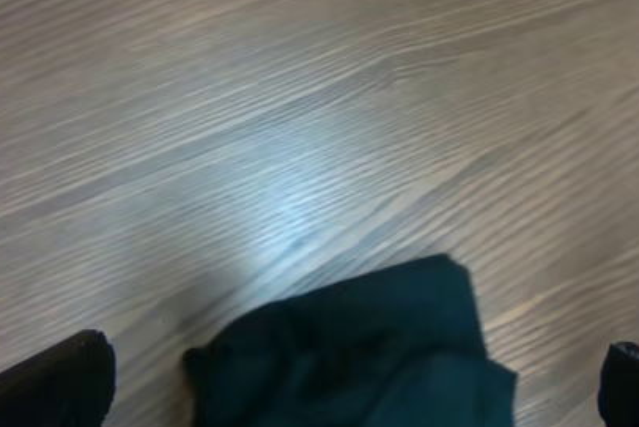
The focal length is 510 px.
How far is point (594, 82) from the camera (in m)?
0.45
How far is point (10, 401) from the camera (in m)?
0.07
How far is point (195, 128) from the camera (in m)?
0.37
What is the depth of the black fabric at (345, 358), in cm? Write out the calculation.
Actual size ≈ 20.8 cm
Edge pixels: (184, 358), (487, 358)
Apparent size = 487 - 184 = 303 px
Distance from the camera = focal length · actual size / apparent size = 510 · 20.8 / 303 = 35.0 cm
